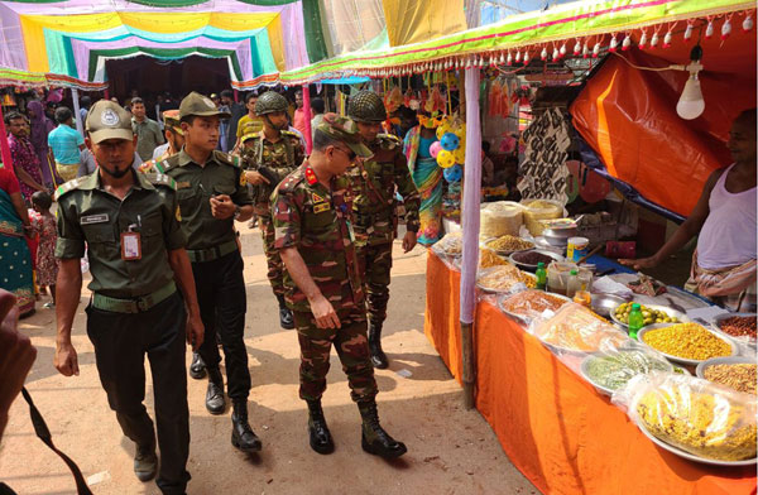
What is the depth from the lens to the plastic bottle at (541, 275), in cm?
335.4
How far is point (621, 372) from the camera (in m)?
2.29
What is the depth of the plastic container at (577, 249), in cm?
373.8
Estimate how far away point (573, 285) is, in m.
3.24
